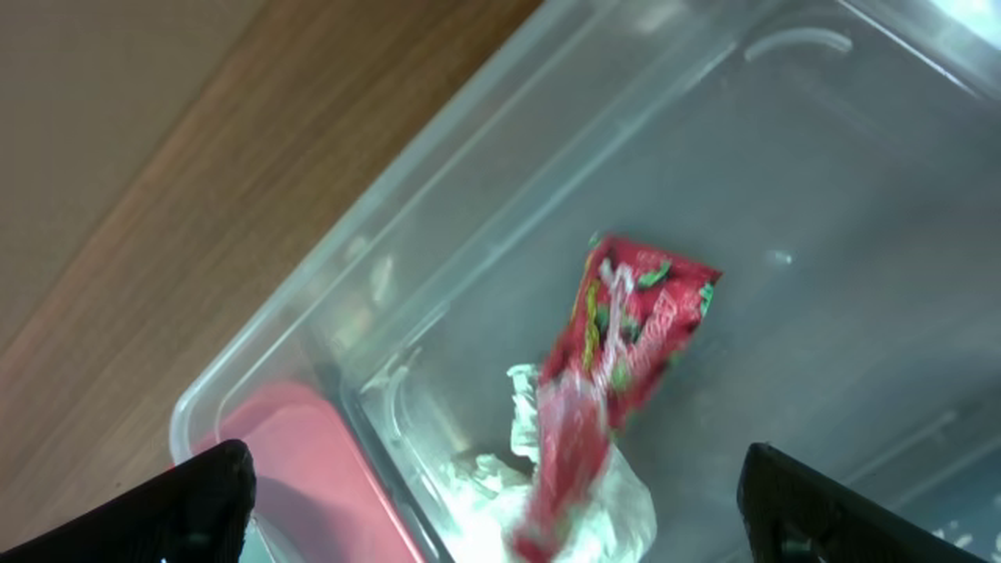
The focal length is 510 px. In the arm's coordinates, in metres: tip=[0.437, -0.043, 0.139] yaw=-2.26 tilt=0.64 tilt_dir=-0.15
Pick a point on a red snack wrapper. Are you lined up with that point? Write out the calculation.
Red snack wrapper: pixel (635, 338)
Going straight down, the gripper lands at: (589, 404)
Offset right in the picture ≈ 0.016 m
Offset up in the picture ≈ 0.023 m
Picture right, in the arm's axes = (cos(yaw), sin(yaw)) = (cos(-2.26), sin(-2.26)) = (-0.636, -0.772)
Picture up, in the arm's axes = (-sin(yaw), cos(yaw)) = (0.772, -0.636)
Move = offset right × picture right + offset up × picture up = 0.016 × (-0.636, -0.772) + 0.023 × (0.772, -0.636) = (0.008, -0.027) m
New position = tip + move = (0.437, -0.043) + (0.008, -0.027) = (0.445, -0.070) m
Length of the move = √(0.008² + (-0.027)²) = 0.028 m
Lined up (within 0.02 m)? 0.028 ≥ 0.02, so no
